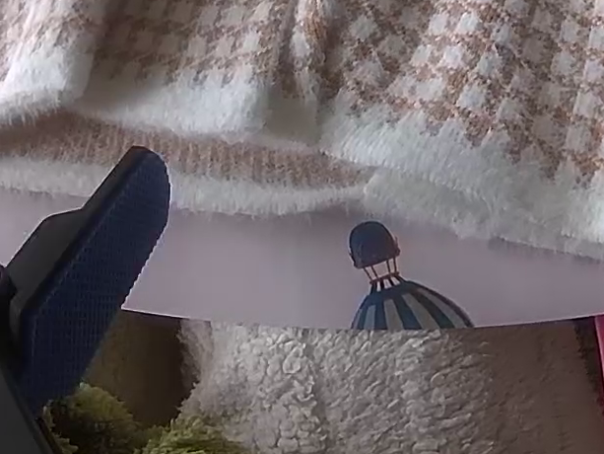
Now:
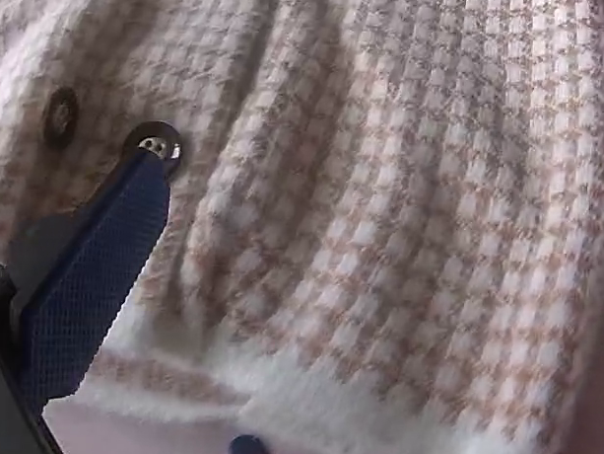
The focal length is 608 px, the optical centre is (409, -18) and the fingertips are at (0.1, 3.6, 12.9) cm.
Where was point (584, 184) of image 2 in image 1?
out of view
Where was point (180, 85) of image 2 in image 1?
out of view
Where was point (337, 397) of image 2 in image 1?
[469, 160]
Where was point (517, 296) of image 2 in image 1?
out of view
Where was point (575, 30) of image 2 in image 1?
out of view
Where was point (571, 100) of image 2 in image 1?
out of view
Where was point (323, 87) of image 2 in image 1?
out of view
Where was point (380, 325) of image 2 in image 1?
[506, 83]
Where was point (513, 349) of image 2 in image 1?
out of view
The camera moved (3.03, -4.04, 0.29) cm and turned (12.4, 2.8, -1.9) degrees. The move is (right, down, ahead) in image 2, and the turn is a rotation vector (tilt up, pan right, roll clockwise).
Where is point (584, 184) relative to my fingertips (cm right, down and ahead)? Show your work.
Same point in image 1: out of view, so can't triangulate
Estimated depth ≈ 21.7 cm
Right of the camera ≈ 6.7 cm
Down from the camera ≈ 7.7 cm
Offset = (right, down, depth) - fingertips = (6.7, 7.7, 21.7) - (0.1, 3.6, 12.9) = (6.6, 4.1, 8.8) cm
Between the fingers? no
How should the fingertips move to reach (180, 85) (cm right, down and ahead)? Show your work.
Same point in image 1: out of view, so can't triangulate
Estimated depth ≈ 24.6 cm
Right of the camera ≈ -9.9 cm
Down from the camera ≈ 4.4 cm
Offset = (right, down, depth) - fingertips = (-9.9, 4.4, 24.6) - (0.1, 3.6, 12.9) = (-10.0, 0.8, 11.7) cm
Between the fingers? no
